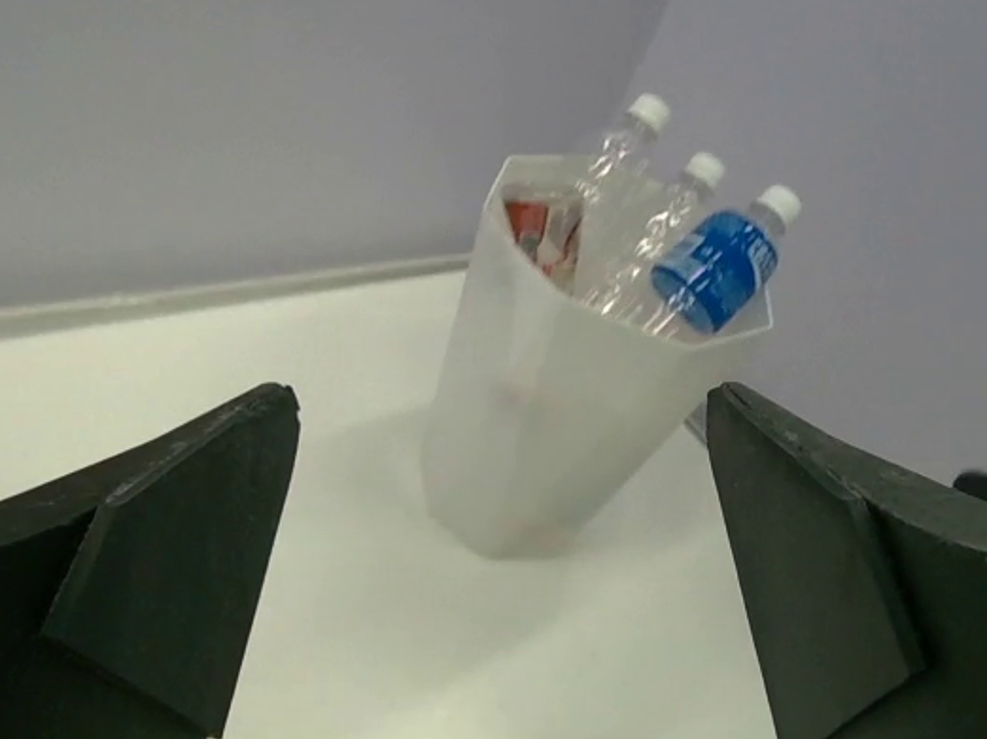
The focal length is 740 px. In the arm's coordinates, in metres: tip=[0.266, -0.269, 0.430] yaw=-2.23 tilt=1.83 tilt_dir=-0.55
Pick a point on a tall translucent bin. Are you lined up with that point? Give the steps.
Tall translucent bin: at (556, 399)
Going straight down, the gripper lands: below the image
Error right in the image ~ 0.102 m
Error up in the image ~ 0.257 m
Image right, in the arm's axes = (cos(yaw), sin(yaw)) = (cos(-2.23), sin(-2.23)) = (-0.612, -0.790)
Image up, in the arm's axes = (-sin(yaw), cos(yaw)) = (0.790, -0.612)
Move = error right * image right + error up * image up = 0.102 * (-0.612, -0.790) + 0.257 * (0.790, -0.612) = (0.141, -0.238) m
Target = tip + move = (0.266, -0.269) + (0.141, -0.238) = (0.407, -0.507) m
Distance to move = sqrt(0.141**2 + (-0.238)**2) = 0.277 m
Lined up (within 0.02 m)? 0.277 >= 0.02, so no
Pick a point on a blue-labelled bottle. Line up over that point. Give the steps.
Blue-labelled bottle: at (725, 259)
Going straight down, the gripper lands: below the image
Error right in the image ~ 0.190 m
Error up in the image ~ 0.332 m
Image right, in the arm's axes = (cos(yaw), sin(yaw)) = (cos(-2.23), sin(-2.23)) = (-0.612, -0.790)
Image up, in the arm's axes = (-sin(yaw), cos(yaw)) = (0.790, -0.612)
Move = error right * image right + error up * image up = 0.190 * (-0.612, -0.790) + 0.332 * (0.790, -0.612) = (0.146, -0.353) m
Target = tip + move = (0.266, -0.269) + (0.146, -0.353) = (0.412, -0.622) m
Distance to move = sqrt(0.146**2 + (-0.353)**2) = 0.382 m
Lined up already (within 0.02 m)? 0.382 >= 0.02, so no
